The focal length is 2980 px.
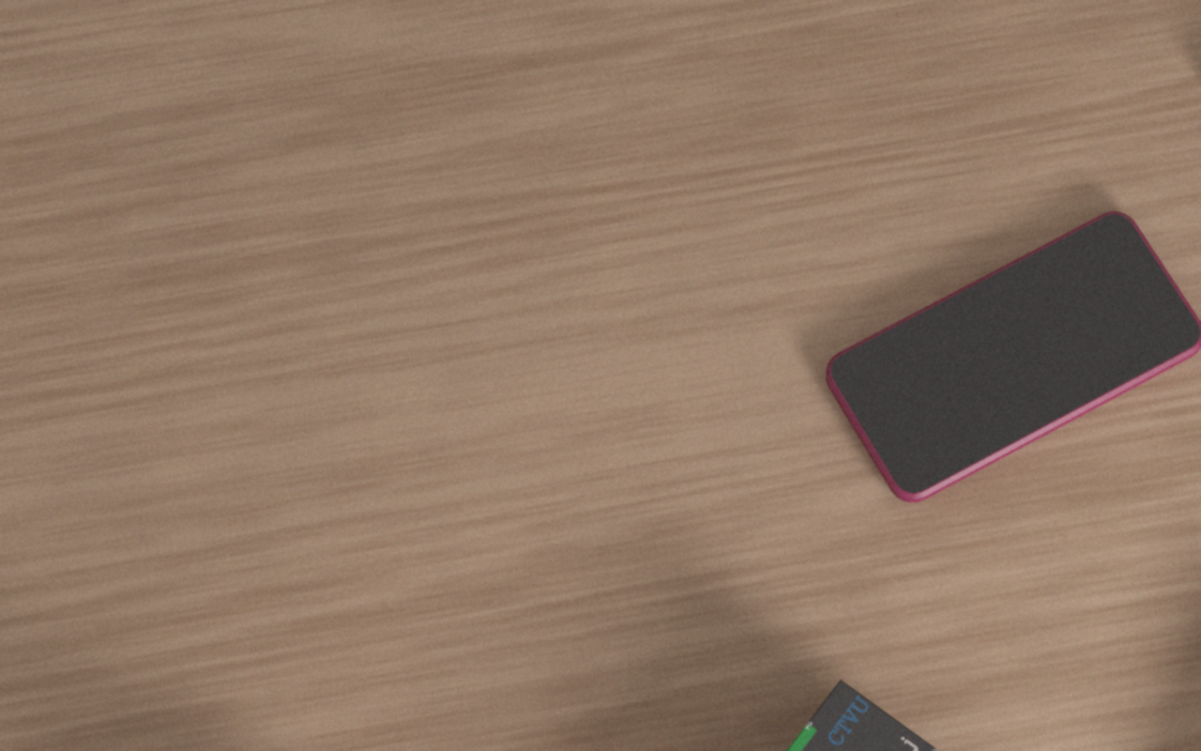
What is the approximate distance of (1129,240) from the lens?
120.2 cm

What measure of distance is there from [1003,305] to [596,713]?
0.761ft

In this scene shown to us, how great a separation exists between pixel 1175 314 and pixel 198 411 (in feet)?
1.295

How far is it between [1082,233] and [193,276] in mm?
363

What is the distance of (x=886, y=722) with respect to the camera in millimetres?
1111

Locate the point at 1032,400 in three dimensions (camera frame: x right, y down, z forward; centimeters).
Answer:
(17.1, 1.0, 118.1)

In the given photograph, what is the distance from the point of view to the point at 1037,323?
3.911 ft

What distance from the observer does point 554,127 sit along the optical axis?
1241 mm

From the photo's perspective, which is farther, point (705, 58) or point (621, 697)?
point (705, 58)

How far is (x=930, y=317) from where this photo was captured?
3.921ft

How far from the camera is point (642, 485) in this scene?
1185 millimetres

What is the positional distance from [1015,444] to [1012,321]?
0.052m

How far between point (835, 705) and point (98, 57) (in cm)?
42.3

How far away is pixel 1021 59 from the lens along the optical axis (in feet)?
4.073

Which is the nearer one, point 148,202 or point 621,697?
point 621,697

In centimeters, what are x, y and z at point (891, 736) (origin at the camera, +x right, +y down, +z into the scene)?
(10.9, 13.5, 111.0)

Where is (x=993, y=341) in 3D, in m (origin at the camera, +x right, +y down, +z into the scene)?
(0.157, -0.014, 1.190)

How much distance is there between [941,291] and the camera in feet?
3.962

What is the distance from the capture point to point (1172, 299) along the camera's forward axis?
3.914 feet

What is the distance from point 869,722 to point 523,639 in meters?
0.144
